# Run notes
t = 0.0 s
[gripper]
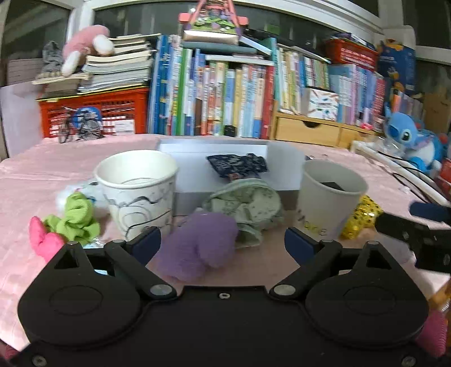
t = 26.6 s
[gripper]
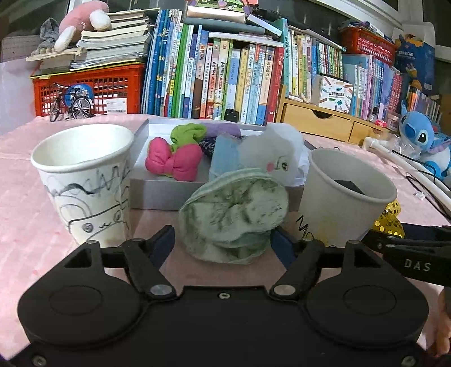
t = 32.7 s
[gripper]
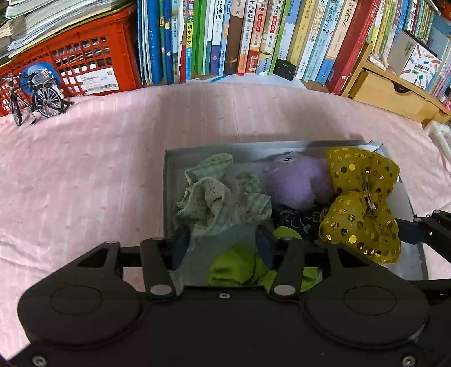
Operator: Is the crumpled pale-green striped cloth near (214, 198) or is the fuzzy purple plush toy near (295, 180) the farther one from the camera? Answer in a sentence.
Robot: Out of the crumpled pale-green striped cloth near (214, 198) and the fuzzy purple plush toy near (295, 180), the one further from the camera is the fuzzy purple plush toy.
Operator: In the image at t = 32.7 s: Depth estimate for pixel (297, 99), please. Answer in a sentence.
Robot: Pixel (297, 99) lies at roughly 31.1 cm from the camera.
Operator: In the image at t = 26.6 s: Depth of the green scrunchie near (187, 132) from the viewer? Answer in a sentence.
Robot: In camera coordinates, the green scrunchie near (187, 132) has a depth of 26.0 cm.
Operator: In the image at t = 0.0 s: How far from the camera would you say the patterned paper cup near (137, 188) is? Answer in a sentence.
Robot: The patterned paper cup near (137, 188) appears at a camera distance of 14.6 cm.
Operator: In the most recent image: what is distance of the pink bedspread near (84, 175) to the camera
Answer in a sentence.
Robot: The depth of the pink bedspread near (84, 175) is 21.1 cm.
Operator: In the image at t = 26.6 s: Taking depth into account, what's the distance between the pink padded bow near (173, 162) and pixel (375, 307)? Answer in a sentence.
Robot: The distance of the pink padded bow near (173, 162) from pixel (375, 307) is about 21.9 cm.
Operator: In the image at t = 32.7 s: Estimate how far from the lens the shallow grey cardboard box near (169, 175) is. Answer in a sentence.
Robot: The shallow grey cardboard box near (169, 175) appears at a camera distance of 19.7 cm.
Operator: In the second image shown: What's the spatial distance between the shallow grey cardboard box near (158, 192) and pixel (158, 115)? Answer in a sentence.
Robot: From the shallow grey cardboard box near (158, 192) to pixel (158, 115) it is 36.6 cm.
